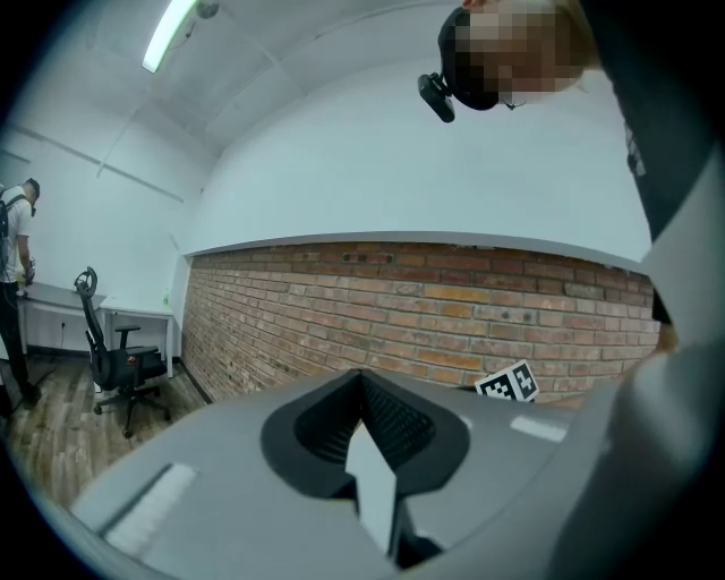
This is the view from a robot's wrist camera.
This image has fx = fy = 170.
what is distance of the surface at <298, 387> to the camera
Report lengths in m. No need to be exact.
0.08m
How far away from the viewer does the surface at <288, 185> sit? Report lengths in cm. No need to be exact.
78cm
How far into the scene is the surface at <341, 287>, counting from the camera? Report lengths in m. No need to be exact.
0.73m
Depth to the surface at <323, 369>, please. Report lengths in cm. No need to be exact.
69cm
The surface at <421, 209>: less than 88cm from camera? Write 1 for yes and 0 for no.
1
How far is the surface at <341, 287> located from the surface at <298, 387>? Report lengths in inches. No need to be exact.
26in
